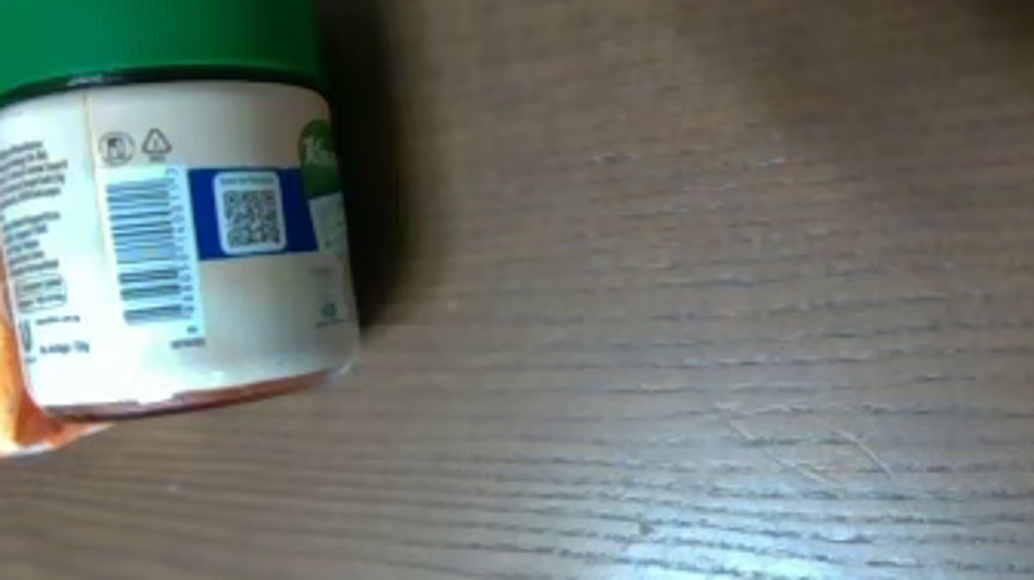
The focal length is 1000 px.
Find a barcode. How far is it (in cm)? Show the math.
Pixel: (142, 197)
Opposite edges: (141, 180), (163, 320)
Size in pixels = sqrt((163 - 141)**2 + (320 - 180)**2) = 142 px
Actual size ~ 2.5 cm
Depth = focal length * actual size / size in pixels = 1000 * 2.5 / 142 = 17.6 cm
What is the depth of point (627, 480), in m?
0.216
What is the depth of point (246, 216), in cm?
18.5
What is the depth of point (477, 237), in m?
0.223
